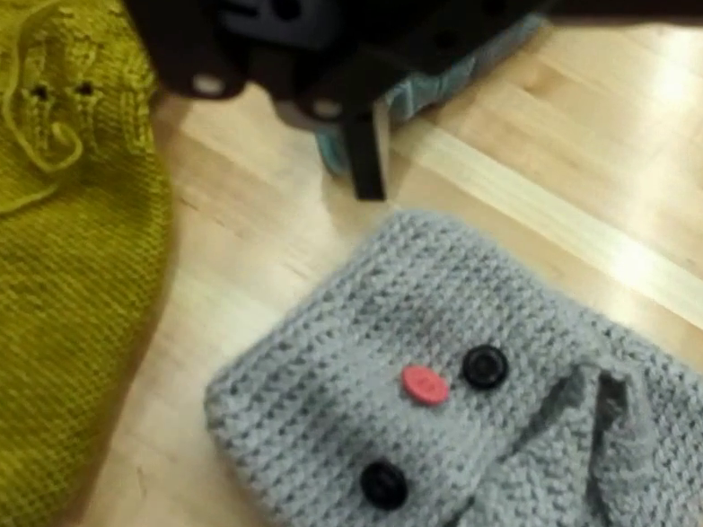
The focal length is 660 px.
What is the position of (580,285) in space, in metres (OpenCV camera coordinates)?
(0.089, 0.008, 0.249)

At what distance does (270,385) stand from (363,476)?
4.1 centimetres

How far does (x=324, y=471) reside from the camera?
0.685ft

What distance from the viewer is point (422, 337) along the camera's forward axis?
222 millimetres

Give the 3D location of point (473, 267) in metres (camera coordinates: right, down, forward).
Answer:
(0.043, 0.001, 0.229)

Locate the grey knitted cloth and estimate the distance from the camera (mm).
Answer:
[350,357], 218 mm

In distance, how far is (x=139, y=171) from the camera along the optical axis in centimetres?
24.0

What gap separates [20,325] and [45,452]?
4.2cm

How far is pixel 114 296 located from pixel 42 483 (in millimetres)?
61

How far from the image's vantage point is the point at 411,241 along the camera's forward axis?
23.3 centimetres

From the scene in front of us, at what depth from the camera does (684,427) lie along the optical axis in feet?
0.697

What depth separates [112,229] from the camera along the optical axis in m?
0.243

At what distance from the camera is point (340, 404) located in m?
0.212

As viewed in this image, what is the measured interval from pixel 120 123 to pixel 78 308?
0.213ft

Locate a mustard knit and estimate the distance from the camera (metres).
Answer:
[0,303], 0.231 metres

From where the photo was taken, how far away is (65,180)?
0.246 m
